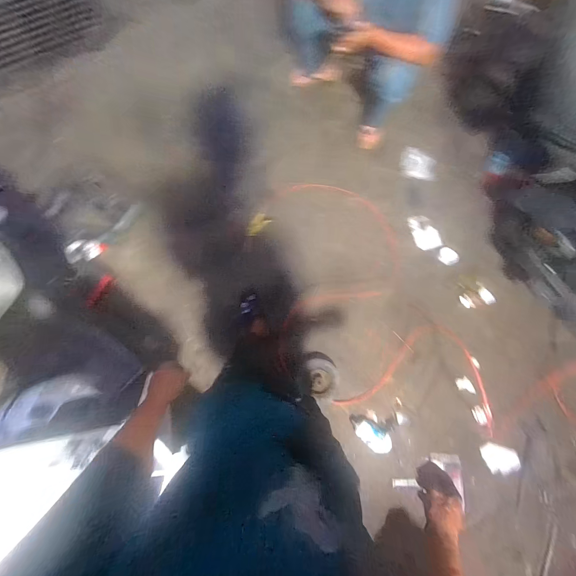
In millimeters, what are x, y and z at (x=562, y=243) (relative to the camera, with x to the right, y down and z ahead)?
(1053, -170, 1086)

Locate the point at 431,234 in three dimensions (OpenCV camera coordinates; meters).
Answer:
(0.701, -0.260, 1.387)

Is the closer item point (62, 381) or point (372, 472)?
point (62, 381)

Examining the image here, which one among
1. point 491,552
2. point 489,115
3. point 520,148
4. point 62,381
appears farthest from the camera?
point 489,115

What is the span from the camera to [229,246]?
1415mm

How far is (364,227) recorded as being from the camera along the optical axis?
1.392 metres

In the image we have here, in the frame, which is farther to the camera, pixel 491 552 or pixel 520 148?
pixel 520 148

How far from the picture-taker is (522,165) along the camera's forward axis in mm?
1246

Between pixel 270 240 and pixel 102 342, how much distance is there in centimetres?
83.2

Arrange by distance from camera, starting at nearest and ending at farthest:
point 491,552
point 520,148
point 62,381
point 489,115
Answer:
1. point 62,381
2. point 491,552
3. point 520,148
4. point 489,115

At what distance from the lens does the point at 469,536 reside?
3.903 ft

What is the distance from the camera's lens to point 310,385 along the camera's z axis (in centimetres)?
124.8

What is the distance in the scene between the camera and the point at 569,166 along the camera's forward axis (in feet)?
3.304

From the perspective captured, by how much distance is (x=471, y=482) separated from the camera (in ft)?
3.981

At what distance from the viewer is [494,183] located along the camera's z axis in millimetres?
1335

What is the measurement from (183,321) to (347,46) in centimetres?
133.0

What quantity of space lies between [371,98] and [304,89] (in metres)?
0.328

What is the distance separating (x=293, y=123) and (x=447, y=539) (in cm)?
149.8

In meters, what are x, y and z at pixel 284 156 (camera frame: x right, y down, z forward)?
(-0.015, -0.630, 1.357)

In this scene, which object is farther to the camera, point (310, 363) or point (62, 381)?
point (310, 363)

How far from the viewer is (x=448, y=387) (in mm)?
1313

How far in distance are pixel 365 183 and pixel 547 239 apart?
0.810m

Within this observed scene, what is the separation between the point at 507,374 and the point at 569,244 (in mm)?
611
